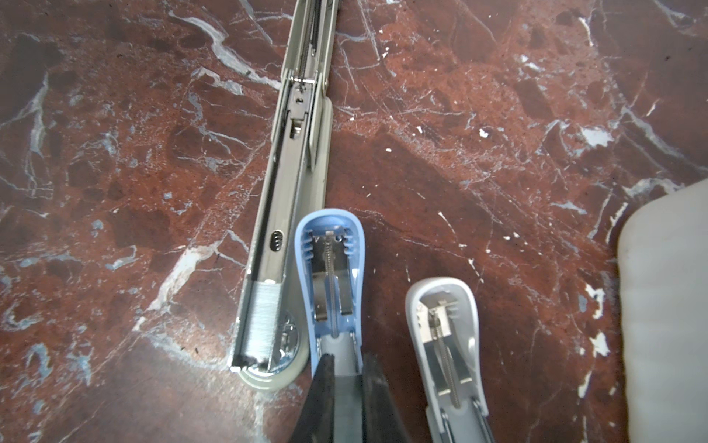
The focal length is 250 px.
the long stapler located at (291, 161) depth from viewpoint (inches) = 5
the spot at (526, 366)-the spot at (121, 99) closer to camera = spot at (526, 366)
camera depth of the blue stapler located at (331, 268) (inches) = 4
